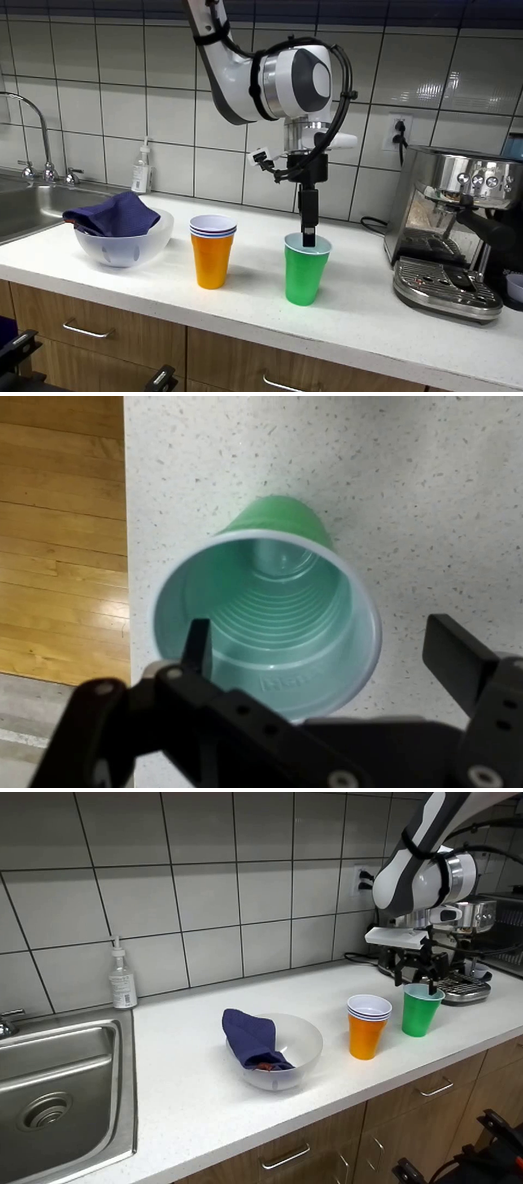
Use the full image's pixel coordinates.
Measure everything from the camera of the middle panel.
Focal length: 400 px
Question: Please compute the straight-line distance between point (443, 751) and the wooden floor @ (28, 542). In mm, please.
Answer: 1331 mm.

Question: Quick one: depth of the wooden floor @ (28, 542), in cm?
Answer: 117.6 cm.

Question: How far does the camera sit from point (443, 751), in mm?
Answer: 88 mm.

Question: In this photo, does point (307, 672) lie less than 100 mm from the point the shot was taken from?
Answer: No.

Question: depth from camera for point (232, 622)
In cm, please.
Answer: 20.5 cm.

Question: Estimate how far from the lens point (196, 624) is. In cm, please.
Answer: 14.9 cm.

